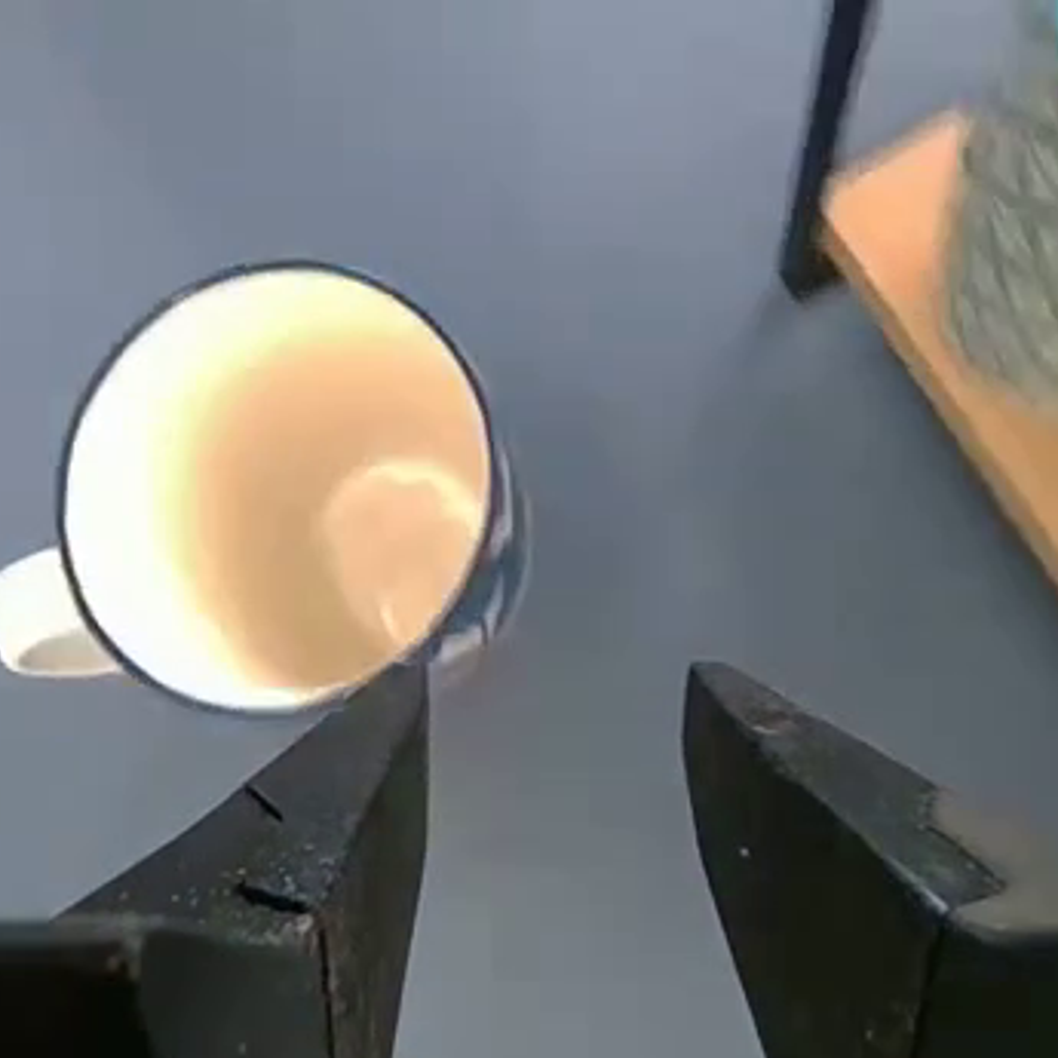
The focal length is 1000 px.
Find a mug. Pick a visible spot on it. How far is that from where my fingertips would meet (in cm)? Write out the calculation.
Where the fingertips would meet: at (581, 724), depth ≈ 10.9 cm
Mug: at (240, 507), depth ≈ 22.4 cm
Forward = object depth − fingertip depth = 22.4 − 10.9 = 11.5 cm
Right of the fingertips ≈ -6.5 cm
Down from the fingertips ≈ -2.9 cm
Straight-line distance = √(forward² + right² + down²) = √(11.5² + (-6.5)² + (-2.9)²) = 13.5 cm
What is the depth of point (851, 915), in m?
0.069
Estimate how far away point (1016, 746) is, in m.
0.261
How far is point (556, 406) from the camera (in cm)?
30.1
